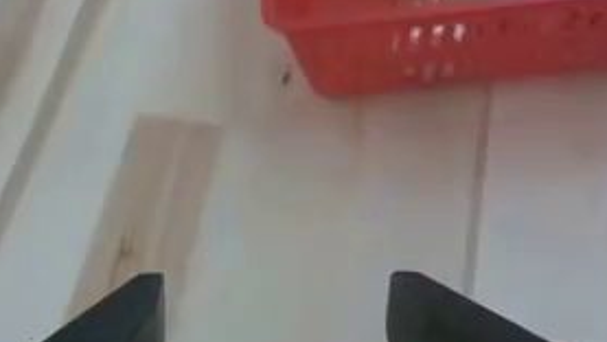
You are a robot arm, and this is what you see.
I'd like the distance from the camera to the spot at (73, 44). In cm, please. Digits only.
30.6
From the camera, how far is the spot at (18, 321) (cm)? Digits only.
25.4
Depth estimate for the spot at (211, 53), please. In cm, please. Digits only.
30.0
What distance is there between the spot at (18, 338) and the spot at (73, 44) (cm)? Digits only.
13.0
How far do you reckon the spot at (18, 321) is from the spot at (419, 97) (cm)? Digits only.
17.4
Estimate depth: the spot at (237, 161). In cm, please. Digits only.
27.6
